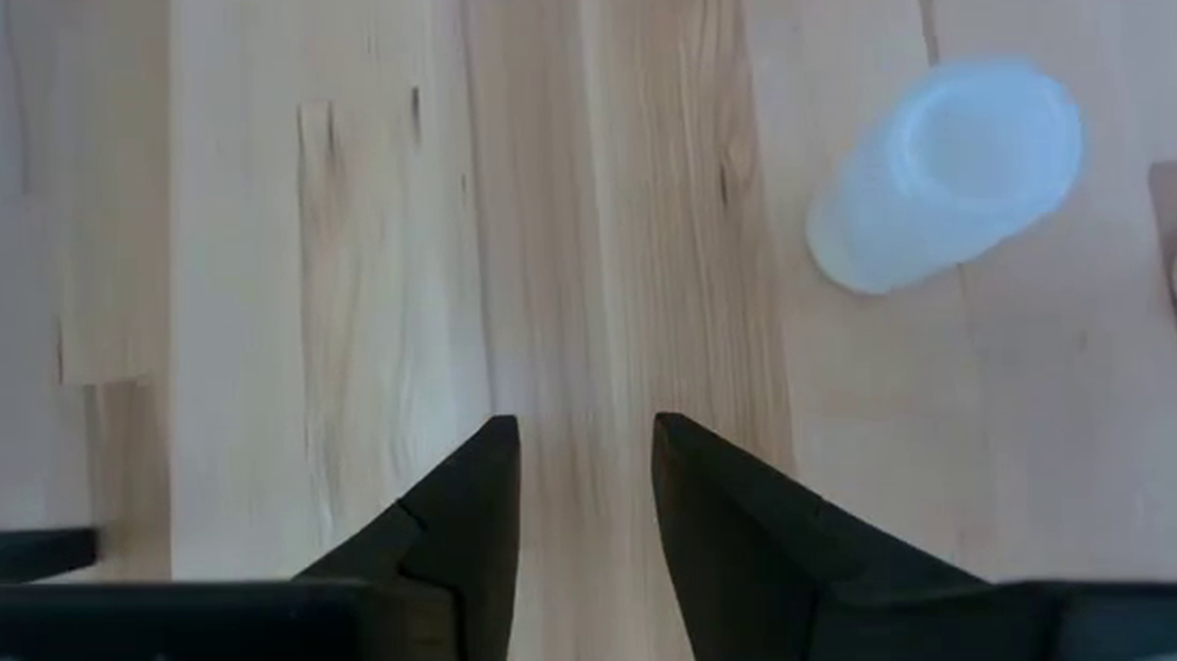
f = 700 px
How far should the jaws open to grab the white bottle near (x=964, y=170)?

2.8 centimeters

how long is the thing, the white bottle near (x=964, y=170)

6.2 centimeters

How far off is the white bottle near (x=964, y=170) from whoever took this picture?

11.5 centimeters

